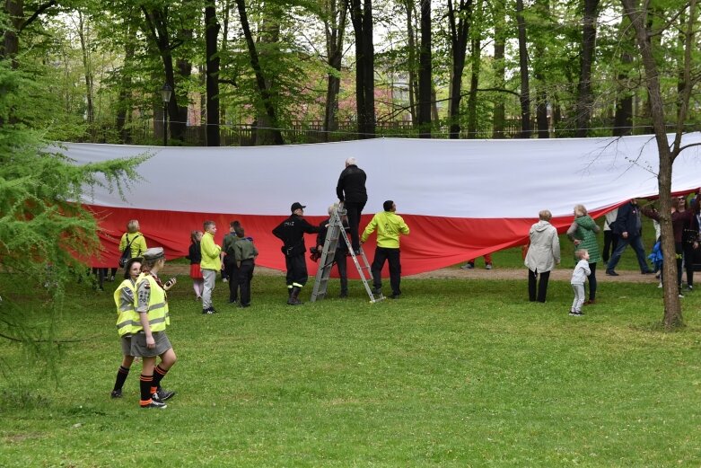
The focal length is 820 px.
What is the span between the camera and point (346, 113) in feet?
122

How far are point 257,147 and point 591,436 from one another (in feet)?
38.3

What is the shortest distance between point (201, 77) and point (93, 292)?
20087 mm

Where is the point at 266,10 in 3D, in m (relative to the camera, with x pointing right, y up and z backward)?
(-2.90, 7.67, -28.27)

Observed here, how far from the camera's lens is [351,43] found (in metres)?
35.6

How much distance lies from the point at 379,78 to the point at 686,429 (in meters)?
40.2

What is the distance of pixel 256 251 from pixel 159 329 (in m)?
7.29

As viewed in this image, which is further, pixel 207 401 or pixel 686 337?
pixel 686 337

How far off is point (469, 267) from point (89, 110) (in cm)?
2507

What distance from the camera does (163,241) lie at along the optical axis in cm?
1756

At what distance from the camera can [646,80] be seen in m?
12.4

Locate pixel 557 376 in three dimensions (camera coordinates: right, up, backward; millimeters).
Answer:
(2599, -1789, -10320)

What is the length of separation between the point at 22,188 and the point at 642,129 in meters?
24.9

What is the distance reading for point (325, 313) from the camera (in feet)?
49.3

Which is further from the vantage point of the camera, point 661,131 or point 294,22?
point 294,22

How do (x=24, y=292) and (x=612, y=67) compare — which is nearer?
(x=24, y=292)

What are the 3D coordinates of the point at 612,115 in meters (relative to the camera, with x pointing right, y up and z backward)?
(10.91, 4.93, -34.28)

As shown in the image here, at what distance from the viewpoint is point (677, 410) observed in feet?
27.1

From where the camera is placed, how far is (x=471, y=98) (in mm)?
32438

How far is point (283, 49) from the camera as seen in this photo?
26844 mm

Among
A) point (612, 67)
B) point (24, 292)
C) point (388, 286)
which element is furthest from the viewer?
point (388, 286)

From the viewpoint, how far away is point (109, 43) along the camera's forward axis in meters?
30.2

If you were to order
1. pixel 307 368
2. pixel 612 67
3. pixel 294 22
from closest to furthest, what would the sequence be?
1. pixel 307 368
2. pixel 612 67
3. pixel 294 22
